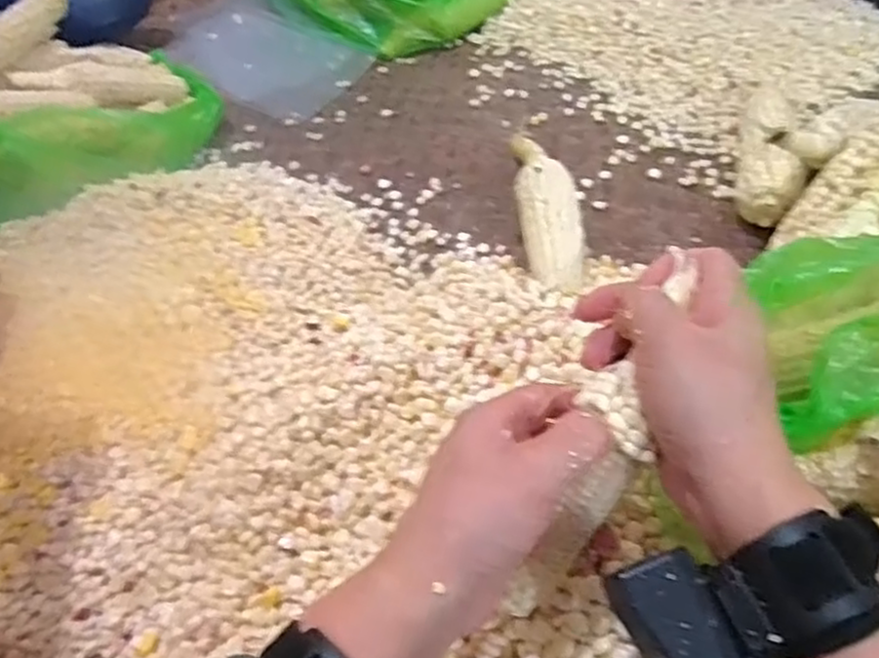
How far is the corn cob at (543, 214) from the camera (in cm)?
59.8
